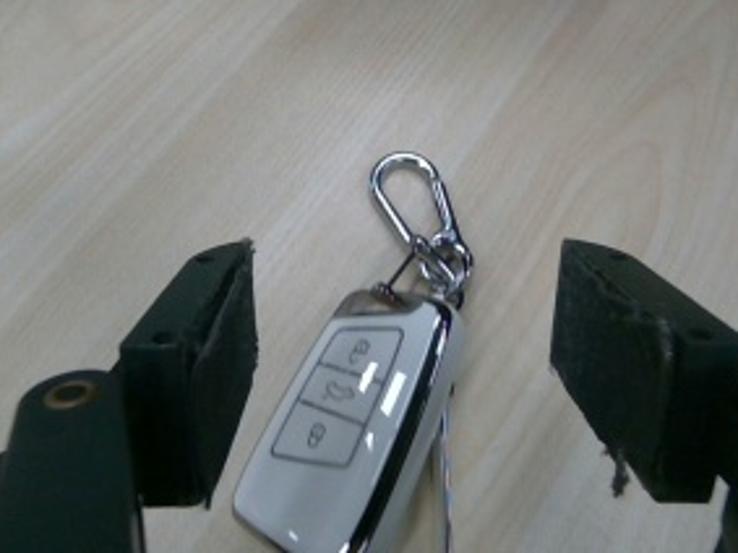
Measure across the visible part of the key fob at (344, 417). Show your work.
Physical size ≈ 3.8 cm
Edges: (286, 395), (429, 451)
Apparent size = √((429 - 286)² + (451 - 395)²) = 154 px
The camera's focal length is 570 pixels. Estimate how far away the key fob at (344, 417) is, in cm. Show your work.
Depth = focal length · physical size / apparent size = 570 · 3.8 / 154 = 14.1 cm
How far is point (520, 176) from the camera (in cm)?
17.8
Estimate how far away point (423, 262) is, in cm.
16.5
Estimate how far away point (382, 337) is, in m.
0.138
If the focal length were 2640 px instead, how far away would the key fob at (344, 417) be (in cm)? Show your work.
Depth = focal length · physical size / apparent size = 2640 · 3.8 / 154 = 65.1 cm
